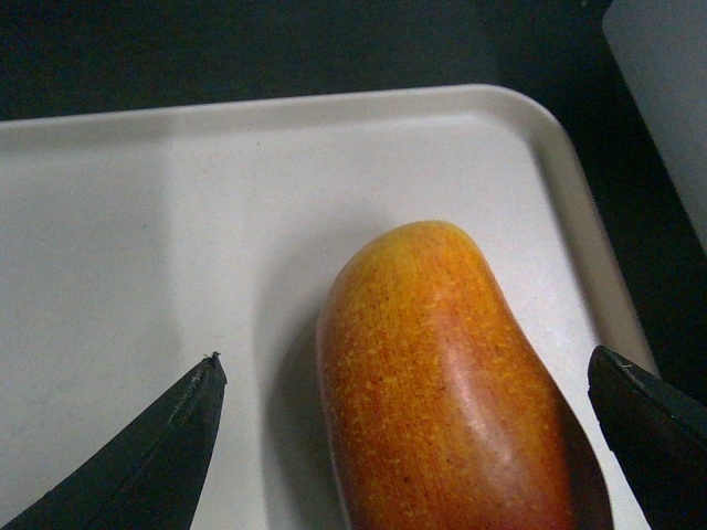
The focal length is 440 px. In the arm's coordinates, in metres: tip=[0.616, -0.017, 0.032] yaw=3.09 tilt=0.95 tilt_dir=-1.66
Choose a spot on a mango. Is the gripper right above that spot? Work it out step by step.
Mango: at (447, 387)
Where the gripper would land: (403, 374)
Gap right in the image ≈ 0.007 m
Gap up in the image ≈ -0.005 m
Image right, in the arm's axes = (cos(yaw), sin(yaw)) = (cos(3.09), sin(3.09)) = (-0.999, 0.052)
Image up, in the arm's axes = (-sin(yaw), cos(yaw)) = (-0.052, -0.999)
Move = gap right · image right + gap up · image up = 0.007 · (-0.999, 0.052) + (-0.005) · (-0.052, -0.999) = (-0.007, 0.005) m
New position = tip + move = (0.616, -0.017) + (-0.007, 0.005) = (0.609, -0.012) m
Distance to move = √((-0.007)² + 0.005²) = 0.009 m
Lined up (within 0.02 m)? 0.009 < 0.02, so yes
